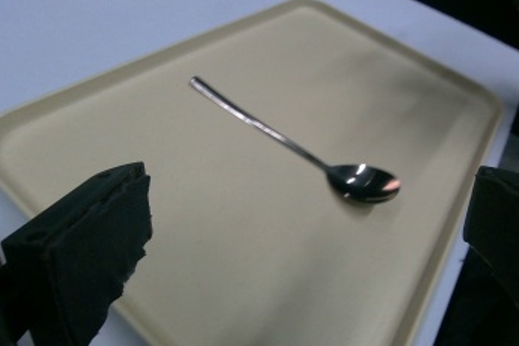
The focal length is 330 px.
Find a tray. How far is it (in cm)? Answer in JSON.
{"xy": [277, 267], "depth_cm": 18.5}
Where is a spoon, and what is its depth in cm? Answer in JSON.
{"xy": [364, 184], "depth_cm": 22.5}
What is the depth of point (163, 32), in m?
0.318
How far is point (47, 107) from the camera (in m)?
0.219
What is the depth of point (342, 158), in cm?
25.2
